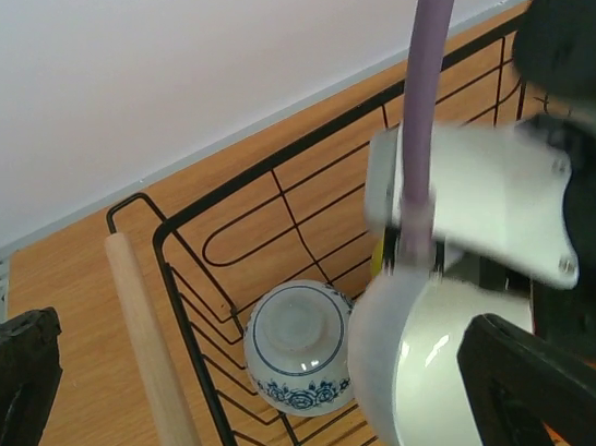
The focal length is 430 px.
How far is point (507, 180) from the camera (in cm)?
16.9
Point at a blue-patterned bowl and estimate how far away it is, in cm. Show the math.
Location: (294, 347)
Endpoints: (297, 280), (299, 415)
Apparent size = √((299 - 297)² + (415 - 280)²) = 135 px
True size ≈ 10.9 cm
Depth = focal length · true size / apparent size = 430 · 10.9 / 135 = 34.7 cm
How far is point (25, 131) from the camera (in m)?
0.53
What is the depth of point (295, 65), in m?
0.60
